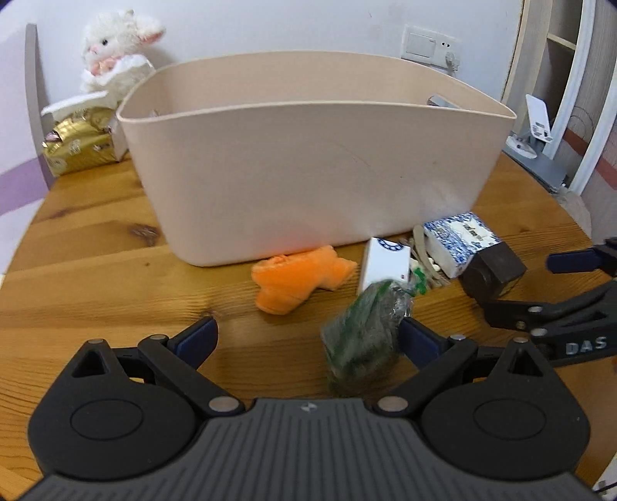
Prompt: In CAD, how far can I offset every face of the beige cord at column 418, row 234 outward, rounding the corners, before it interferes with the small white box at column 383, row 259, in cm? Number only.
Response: 1.1

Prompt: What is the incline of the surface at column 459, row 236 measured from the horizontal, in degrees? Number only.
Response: 1

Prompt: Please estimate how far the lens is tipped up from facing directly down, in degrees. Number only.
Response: 43

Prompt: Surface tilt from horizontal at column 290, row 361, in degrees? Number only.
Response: 0

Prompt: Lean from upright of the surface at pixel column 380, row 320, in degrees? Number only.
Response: 55

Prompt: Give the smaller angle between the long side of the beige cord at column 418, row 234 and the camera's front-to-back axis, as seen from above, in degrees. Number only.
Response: 27

